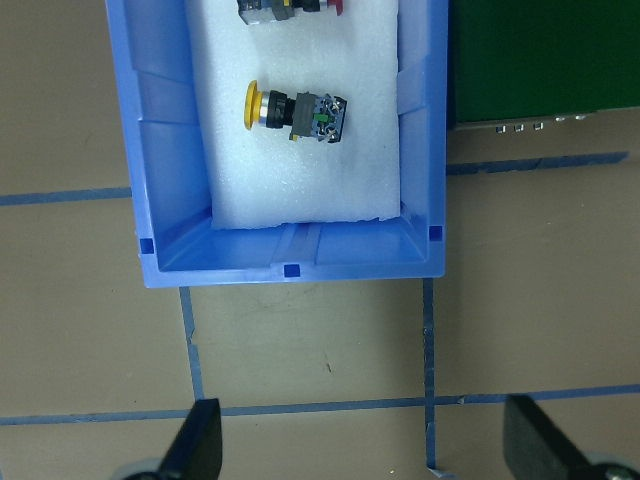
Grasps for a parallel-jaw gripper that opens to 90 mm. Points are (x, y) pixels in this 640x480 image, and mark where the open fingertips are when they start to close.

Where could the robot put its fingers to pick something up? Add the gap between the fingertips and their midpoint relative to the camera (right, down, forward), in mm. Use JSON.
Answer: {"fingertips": [[242, 106], [350, 119]], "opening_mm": 90, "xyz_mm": [-23, -104, 382]}

